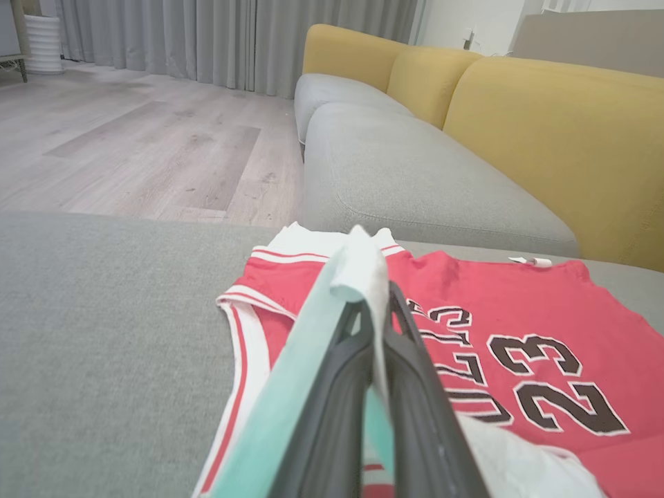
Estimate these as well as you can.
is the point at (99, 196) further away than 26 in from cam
Yep.
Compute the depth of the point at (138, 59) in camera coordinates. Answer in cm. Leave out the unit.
324.4
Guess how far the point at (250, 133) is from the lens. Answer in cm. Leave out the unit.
212.2
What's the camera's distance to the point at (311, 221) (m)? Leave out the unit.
0.699
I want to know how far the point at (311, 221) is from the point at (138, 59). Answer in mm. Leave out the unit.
3466
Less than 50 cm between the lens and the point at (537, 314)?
Yep.
